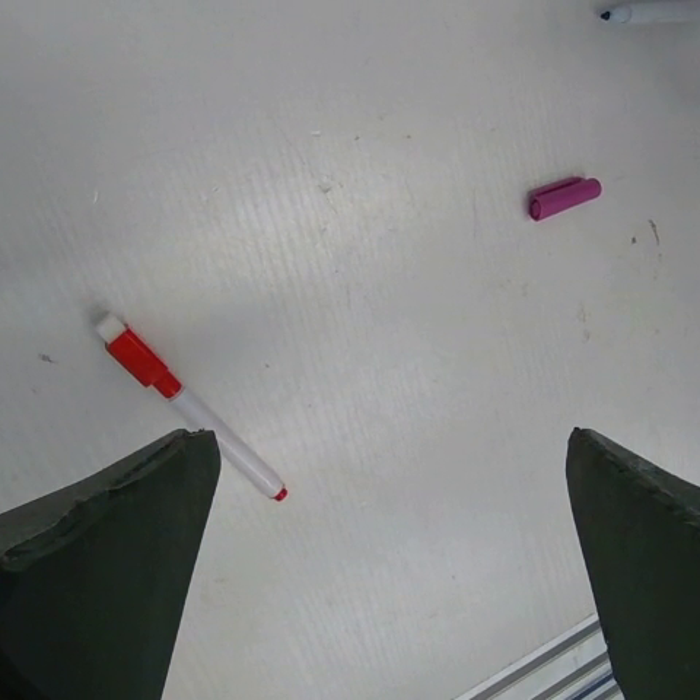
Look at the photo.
To back off from the white pen seen at (x=129, y=350), should the gripper head left or right in the camera's view?
right
If I tell the robot to shift its gripper leftward in the camera frame, will that help it reach the magenta cap seen at (x=572, y=190)?
no
During a left-to-right gripper sweep in the camera's view, is the magenta cap seen at (x=572, y=190) reached after or before the gripper's present spot?
after
